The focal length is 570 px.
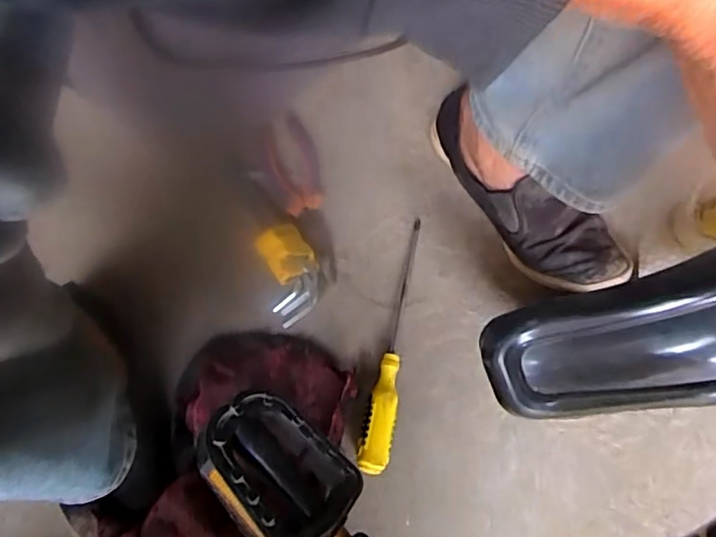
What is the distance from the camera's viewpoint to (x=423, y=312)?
573 mm

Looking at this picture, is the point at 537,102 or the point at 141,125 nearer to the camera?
the point at 537,102

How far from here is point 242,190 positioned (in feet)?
1.986

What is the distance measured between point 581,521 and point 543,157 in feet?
1.045

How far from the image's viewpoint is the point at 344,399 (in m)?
0.515

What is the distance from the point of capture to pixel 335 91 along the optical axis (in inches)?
25.52

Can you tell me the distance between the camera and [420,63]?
0.662 meters

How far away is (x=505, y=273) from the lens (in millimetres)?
592

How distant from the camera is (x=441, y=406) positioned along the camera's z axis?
1.799 ft

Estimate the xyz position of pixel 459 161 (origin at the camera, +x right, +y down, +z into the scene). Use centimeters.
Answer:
(10.2, -10.8, 58.7)

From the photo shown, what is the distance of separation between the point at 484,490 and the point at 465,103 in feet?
1.180

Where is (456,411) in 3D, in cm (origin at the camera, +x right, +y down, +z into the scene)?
(9.3, 13.5, 54.8)

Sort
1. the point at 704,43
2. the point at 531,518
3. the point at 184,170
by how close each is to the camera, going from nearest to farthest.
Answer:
the point at 704,43, the point at 531,518, the point at 184,170

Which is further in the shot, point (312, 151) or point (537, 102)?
point (312, 151)

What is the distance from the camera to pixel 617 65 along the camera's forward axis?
0.378m

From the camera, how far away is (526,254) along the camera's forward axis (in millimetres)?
567

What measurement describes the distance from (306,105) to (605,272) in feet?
1.157

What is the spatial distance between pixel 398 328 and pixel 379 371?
4.6 centimetres

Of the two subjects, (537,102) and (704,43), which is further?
(537,102)

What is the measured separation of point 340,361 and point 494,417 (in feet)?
0.503

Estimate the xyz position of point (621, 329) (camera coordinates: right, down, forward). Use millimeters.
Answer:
(120, 28, 271)

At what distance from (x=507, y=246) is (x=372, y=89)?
23.4 cm

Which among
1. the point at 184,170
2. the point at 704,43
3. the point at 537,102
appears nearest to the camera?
the point at 704,43
